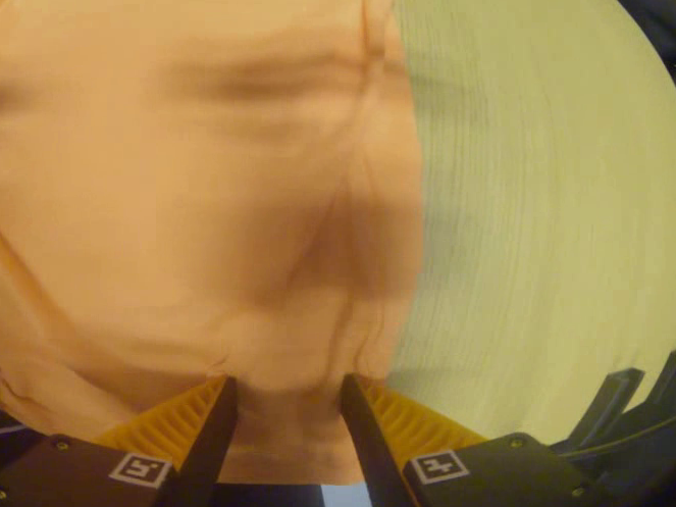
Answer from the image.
Pixel (60, 69) sits 109 mm from the camera.
The range from the camera to pixel (232, 2) is 123 mm.
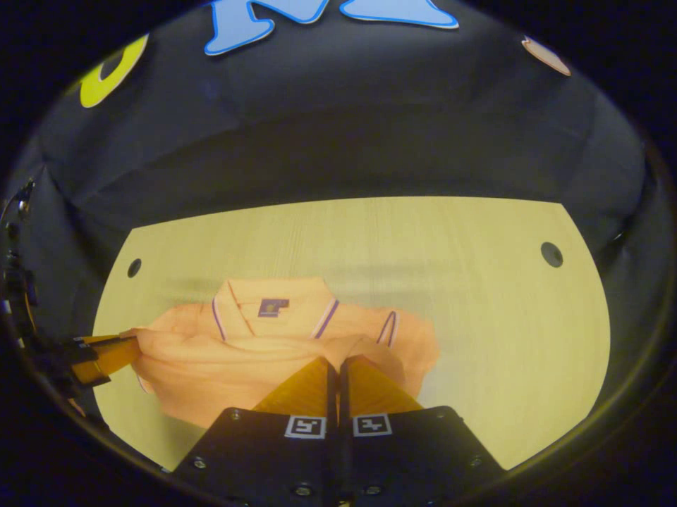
Pixel (501, 248) sits 326 mm from the camera.
The range from the camera to pixel (424, 368) is 223 mm.
